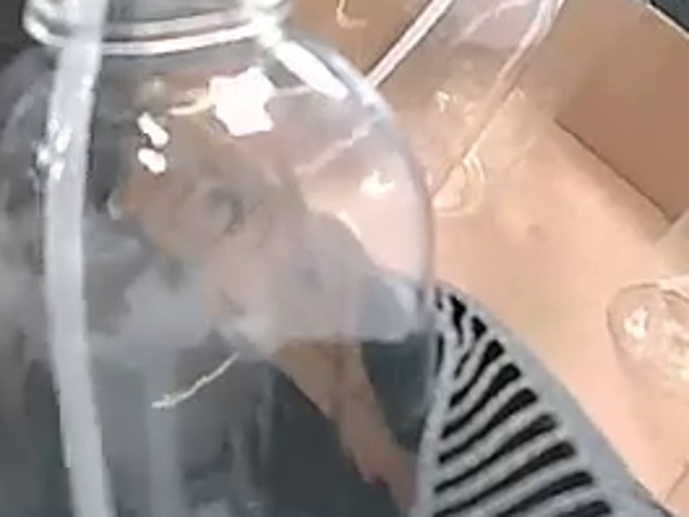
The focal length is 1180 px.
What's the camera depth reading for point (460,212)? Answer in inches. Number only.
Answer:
12.8
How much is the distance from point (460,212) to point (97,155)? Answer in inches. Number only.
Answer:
9.2
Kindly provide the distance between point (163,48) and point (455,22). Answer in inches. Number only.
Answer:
6.0
